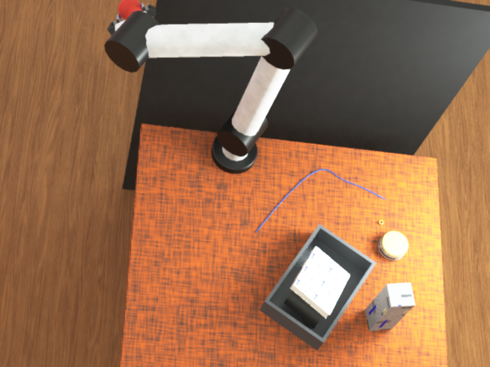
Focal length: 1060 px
Seen from the camera, the box @ (390, 306) lies at a depth of 9.5 feet.
In this photo, of the surface at (79, 30) and the surface at (379, 196), the more distant one is the surface at (79, 30).
The actual distance between the can @ (393, 245) and the book @ (320, 281) is close to 1.0 feet.
In the comparison between the surface at (59, 244) and the surface at (357, 271), the closer to the camera is the surface at (357, 271).
